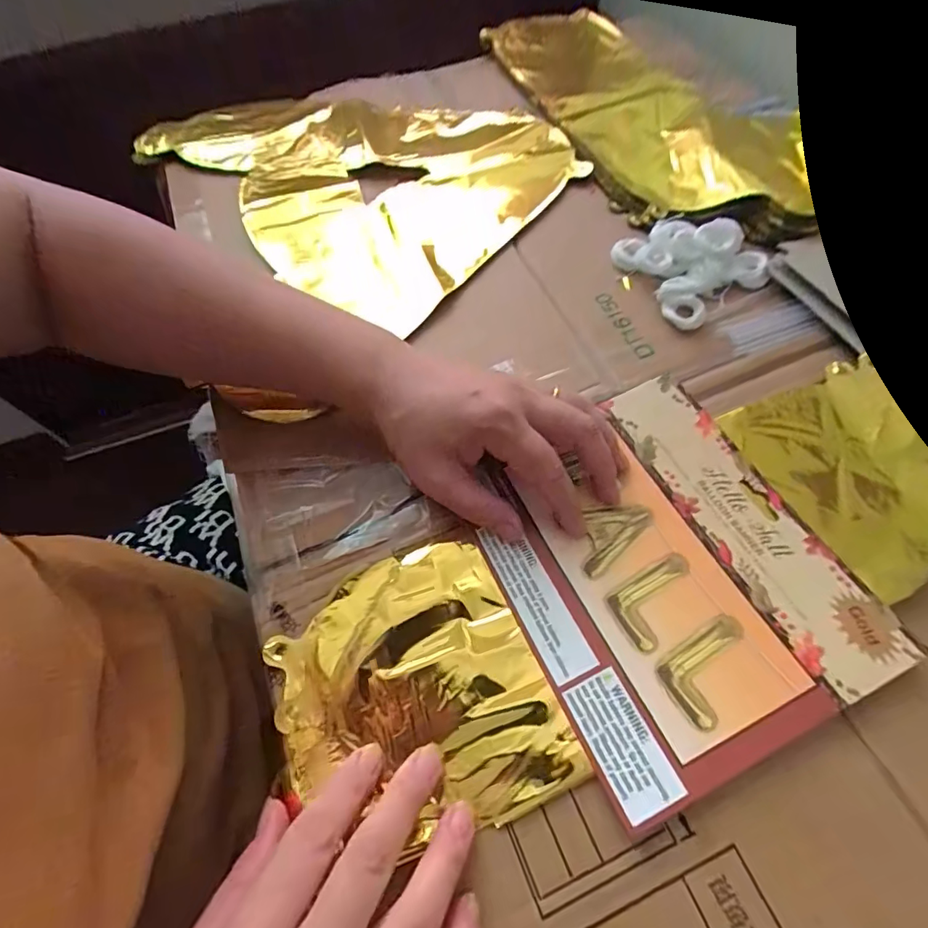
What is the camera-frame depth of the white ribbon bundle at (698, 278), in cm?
36.2
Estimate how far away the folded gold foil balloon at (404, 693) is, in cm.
24.1
